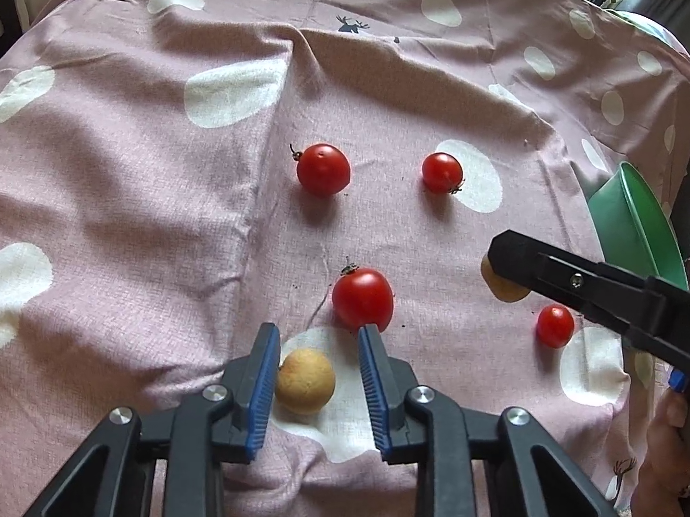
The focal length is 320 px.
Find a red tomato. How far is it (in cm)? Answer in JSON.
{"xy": [363, 299], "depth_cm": 13.8}
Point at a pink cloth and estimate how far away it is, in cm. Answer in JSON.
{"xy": [109, 217], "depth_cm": 13.0}
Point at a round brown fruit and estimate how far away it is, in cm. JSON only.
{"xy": [306, 384], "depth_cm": 11.5}
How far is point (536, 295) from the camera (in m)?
0.195
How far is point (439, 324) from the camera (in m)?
0.167
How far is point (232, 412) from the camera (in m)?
0.073
